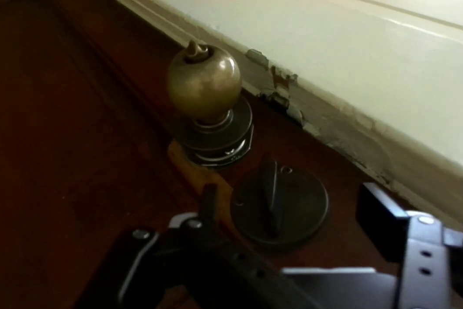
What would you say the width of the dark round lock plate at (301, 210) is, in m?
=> Just about 0.06 meters.
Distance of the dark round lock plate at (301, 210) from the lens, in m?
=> I'd estimate 0.20 meters.
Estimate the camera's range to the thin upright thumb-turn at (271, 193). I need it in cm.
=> Roughly 19 centimeters from the viewpoint.
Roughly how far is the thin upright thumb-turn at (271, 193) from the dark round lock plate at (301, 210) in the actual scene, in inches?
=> Close to 1 inch.
